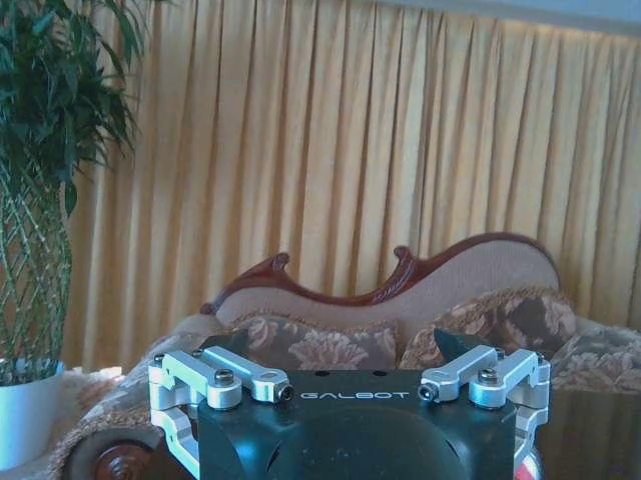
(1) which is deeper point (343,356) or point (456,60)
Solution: point (456,60)
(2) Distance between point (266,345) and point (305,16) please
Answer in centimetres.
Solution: approx. 185 cm
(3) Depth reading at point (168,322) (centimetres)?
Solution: approx. 230 cm
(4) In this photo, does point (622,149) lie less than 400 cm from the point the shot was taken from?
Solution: yes
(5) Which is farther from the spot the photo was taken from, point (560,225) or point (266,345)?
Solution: point (560,225)
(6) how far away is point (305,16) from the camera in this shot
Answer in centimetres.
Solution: approx. 224 cm
